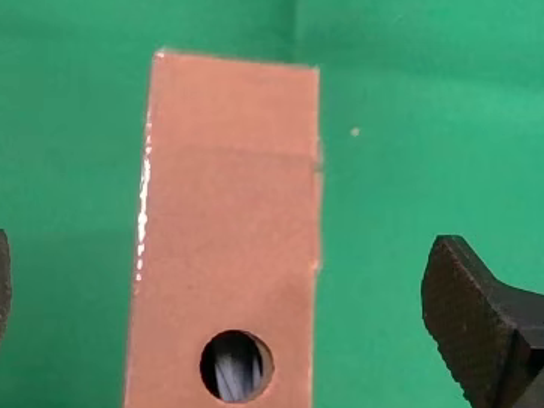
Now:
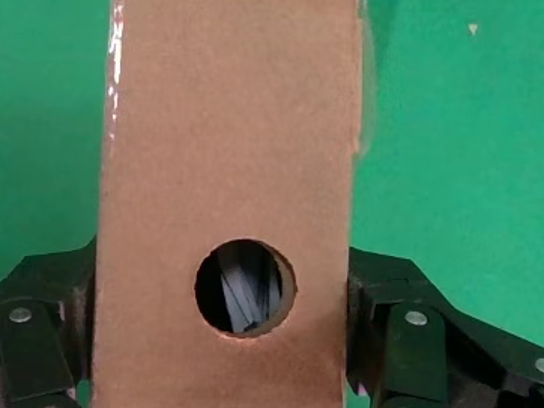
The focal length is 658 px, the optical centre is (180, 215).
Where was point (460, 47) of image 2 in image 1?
[346, 147]
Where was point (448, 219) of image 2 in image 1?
[365, 295]
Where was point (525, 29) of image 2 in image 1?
[397, 127]
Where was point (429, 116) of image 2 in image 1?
[332, 210]
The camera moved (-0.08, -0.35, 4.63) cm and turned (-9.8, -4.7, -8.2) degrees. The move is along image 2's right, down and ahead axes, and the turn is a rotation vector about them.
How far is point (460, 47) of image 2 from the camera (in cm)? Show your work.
In image 1: (346, 147)
Lens distortion: small
With the camera's turn undone = (346, 147) rotated by (9.8, 4.7, 8.2) degrees = (428, 57)
Parallax in x = 428 − 460 = -32 px
Pixels from centre = 428 − 180 = 248 px
Depth = (focal length × move right − pixels from centre × move ahead) ÷ parallax = (658 × (-0.08) − 248 × 4.63) ÷ (-32) = (-52.64 − 1148.24) ÷ (-32) = -1200.88 ÷ (-32) = 37.5 cm
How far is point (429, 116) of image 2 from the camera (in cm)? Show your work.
In image 1: (332, 210)
Lens distortion: small
With the camera's turn undone = (332, 210) rotated by (9.8, 4.7, 8.2) degrees = (400, 122)
Parallax in x = 400 − 429 = -29 px
Pixels from centre = 400 − 180 = 220 px
Depth = (focal length × move right − pixels from centre × move ahead) ÷ parallax = (658 × (-0.08) − 220 × 4.63) ÷ (-29) = (-52.64 − 1018.6) ÷ (-29) = -1071.24 ÷ (-29) = 36.9 cm
